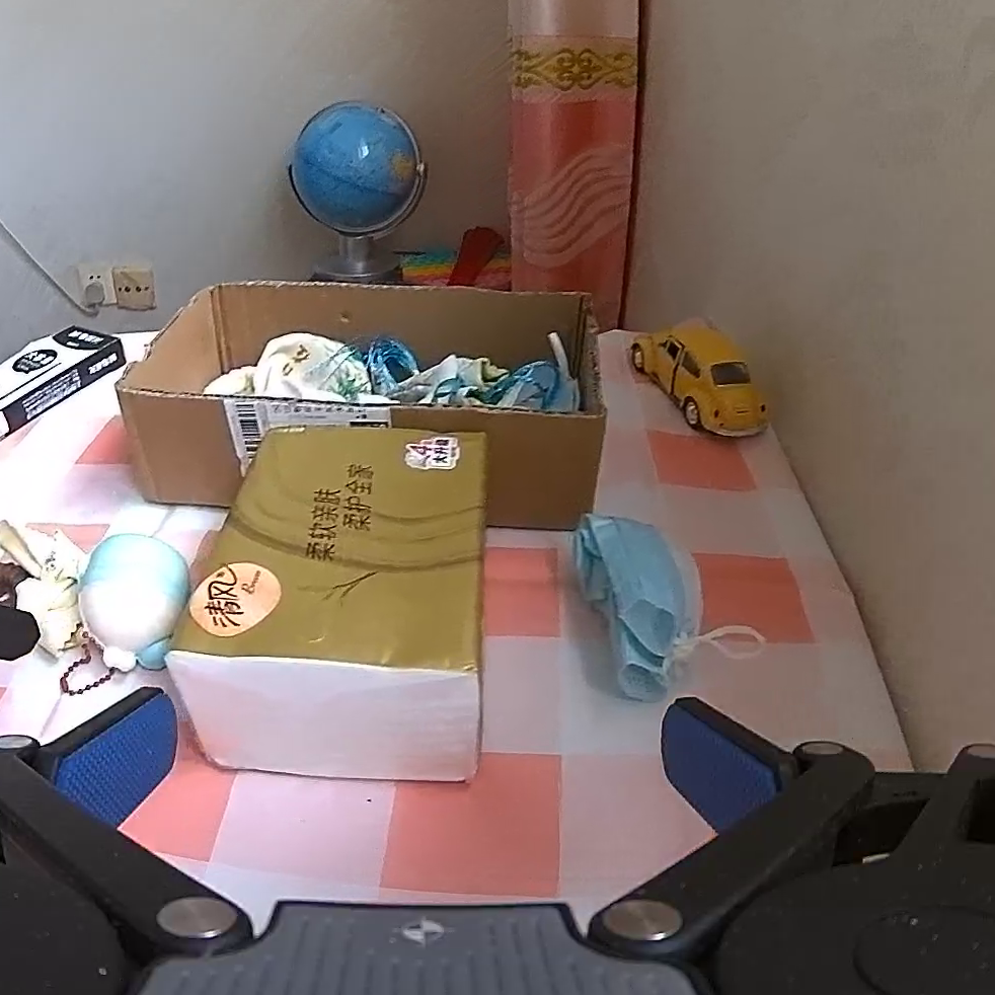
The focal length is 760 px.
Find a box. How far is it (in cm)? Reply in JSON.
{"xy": [326, 641], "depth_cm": 21.8}
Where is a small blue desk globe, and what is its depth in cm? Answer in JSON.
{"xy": [355, 161], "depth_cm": 102.6}
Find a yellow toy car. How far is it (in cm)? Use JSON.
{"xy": [692, 362], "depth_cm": 42.3}
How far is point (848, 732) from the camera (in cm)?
24.8
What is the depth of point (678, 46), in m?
0.597
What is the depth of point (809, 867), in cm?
6.5
